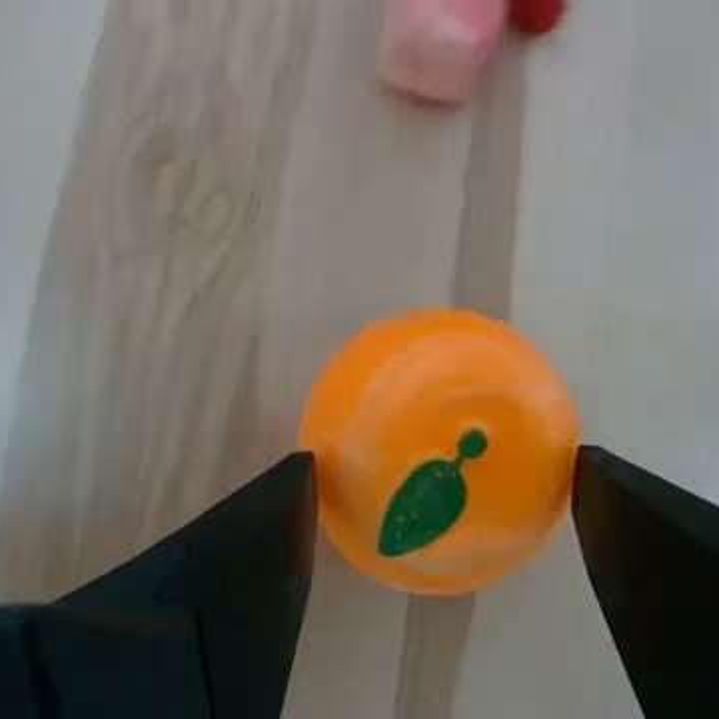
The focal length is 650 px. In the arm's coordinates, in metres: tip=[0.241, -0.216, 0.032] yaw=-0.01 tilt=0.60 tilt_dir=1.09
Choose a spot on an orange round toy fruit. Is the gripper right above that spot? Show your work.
Orange round toy fruit: pixel (440, 428)
Going straight down, the gripper lands at: (441, 479)
Offset right in the picture ≈ -0.001 m
Offset up in the picture ≈ 0.008 m
Picture right, in the arm's axes = (cos(yaw), sin(yaw)) = (cos(-0.01), sin(-0.01)) = (1.000, -0.010)
Picture up, in the arm's axes = (-sin(yaw), cos(yaw)) = (0.010, 1.000)
Move = offset right × picture right + offset up × picture up = -0.001 × (1.000, -0.010) + 0.008 × (0.010, 1.000) = (-0.001, 0.008) m
Goal = tip + move = (0.241, -0.216) + (-0.001, 0.008) = (0.240, -0.208) m
Distance to move = √((-0.001)² + 0.008²) = 0.008 m
Lined up (within 0.02 m)? 0.008 < 0.02, so yes
